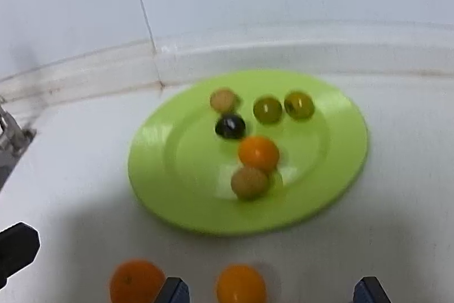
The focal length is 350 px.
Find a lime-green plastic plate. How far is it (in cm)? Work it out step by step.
Position in the image: (182, 167)
Edge pixels: (130, 181), (364, 123)
Size in the image = sqrt((364 - 130)^2 + (181 - 123)^2) = 241 px
Real size: about 21.2 cm
Distance from the camera = focal length * real size / size in the image = 350 * 21.2 / 241 = 30.8 cm
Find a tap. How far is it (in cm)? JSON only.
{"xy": [13, 139], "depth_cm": 38.3}
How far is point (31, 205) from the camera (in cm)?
30.4
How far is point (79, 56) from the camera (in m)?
0.400
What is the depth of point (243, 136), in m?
0.327
